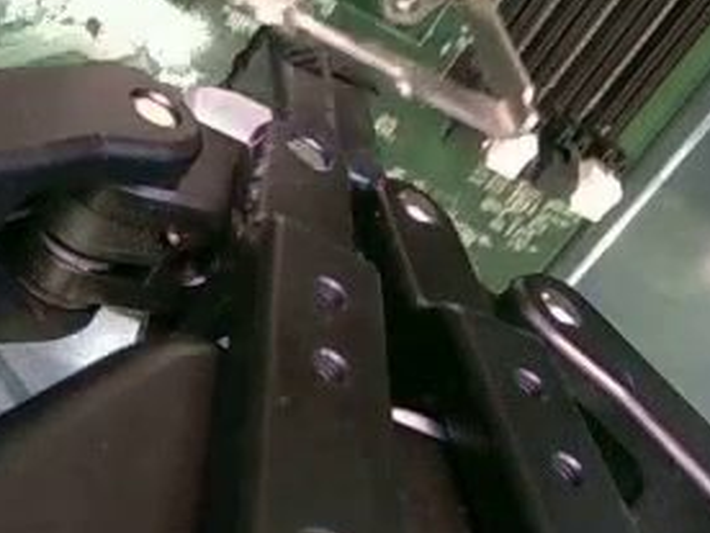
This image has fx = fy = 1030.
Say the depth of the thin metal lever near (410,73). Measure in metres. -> 0.206 m, roughly.
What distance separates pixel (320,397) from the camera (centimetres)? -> Close to 8.0 cm.
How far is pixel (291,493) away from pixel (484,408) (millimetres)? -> It comes to 28 mm.
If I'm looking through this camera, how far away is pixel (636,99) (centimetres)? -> Depth: 21.1 cm.
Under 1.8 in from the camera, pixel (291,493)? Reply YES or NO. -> NO.
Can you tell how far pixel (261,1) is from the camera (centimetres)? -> I'd estimate 19.3 cm.
